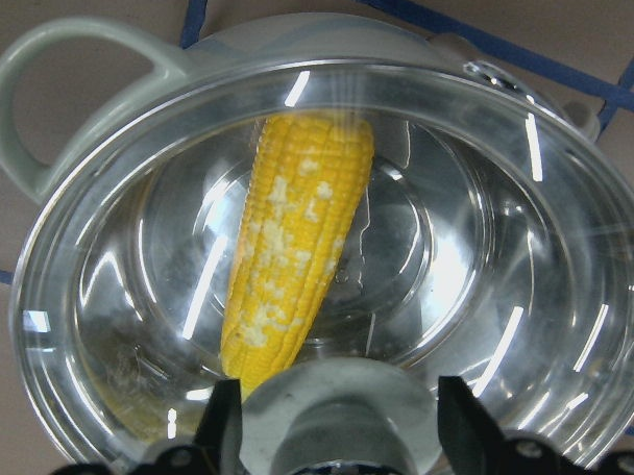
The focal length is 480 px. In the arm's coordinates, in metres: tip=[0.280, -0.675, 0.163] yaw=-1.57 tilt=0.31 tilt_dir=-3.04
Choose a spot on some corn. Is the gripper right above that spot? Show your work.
Corn: at (311, 173)
Where the gripper would land: (322, 290)
Offset right in the picture ~ -0.005 m
Offset up in the picture ~ 0.059 m
Picture right, in the arm's axes = (cos(yaw), sin(yaw)) = (cos(-1.57), sin(-1.57)) = (0.001, -1.000)
Picture up, in the arm's axes = (-sin(yaw), cos(yaw)) = (1.000, 0.001)
Move = offset right * picture right + offset up * picture up = -0.005 * (0.001, -1.000) + 0.059 * (1.000, 0.001) = (0.059, 0.005) m
Goal = tip + move = (0.280, -0.675) + (0.059, 0.005) = (0.339, -0.670) m
Length of the move = sqrt(0.059**2 + 0.005**2) = 0.059 m
Lined up (within 0.02 m)? 0.059 >= 0.02, so no
